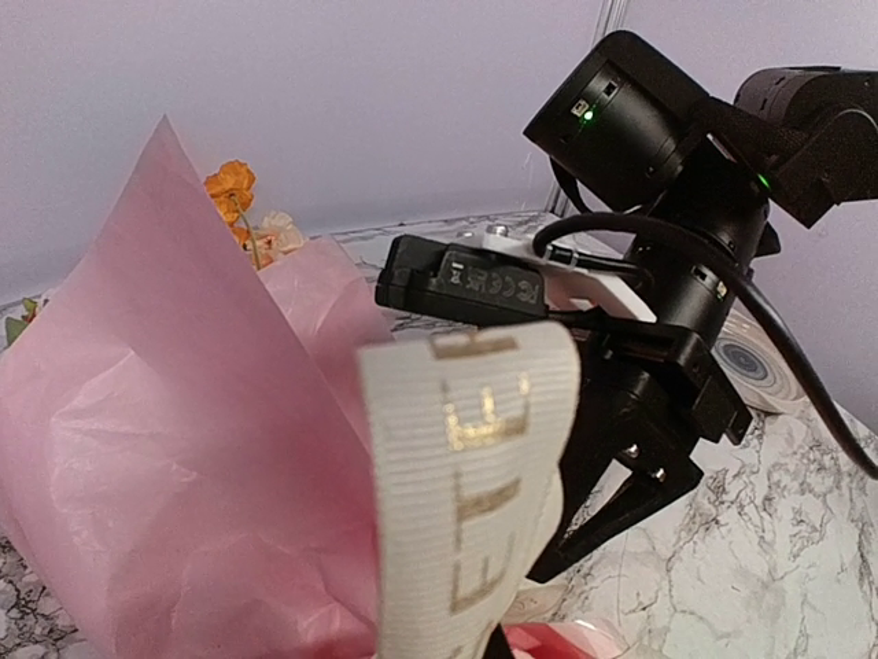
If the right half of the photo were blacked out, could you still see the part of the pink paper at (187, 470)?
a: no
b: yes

b: yes

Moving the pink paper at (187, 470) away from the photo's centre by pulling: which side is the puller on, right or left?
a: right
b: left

b: left

